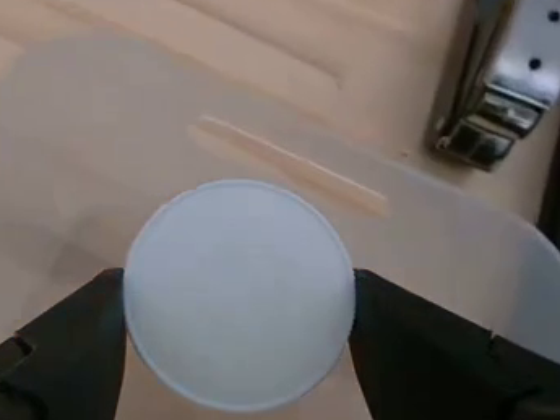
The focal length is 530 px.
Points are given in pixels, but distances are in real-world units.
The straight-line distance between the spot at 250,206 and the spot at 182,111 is 4.4 in.
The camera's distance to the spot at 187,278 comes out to 3.7 in.
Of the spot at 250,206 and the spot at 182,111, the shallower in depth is the spot at 250,206.
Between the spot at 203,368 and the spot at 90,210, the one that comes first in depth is the spot at 203,368.
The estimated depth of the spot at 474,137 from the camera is 8.0 in.
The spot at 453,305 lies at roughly 7.9 in from the camera.
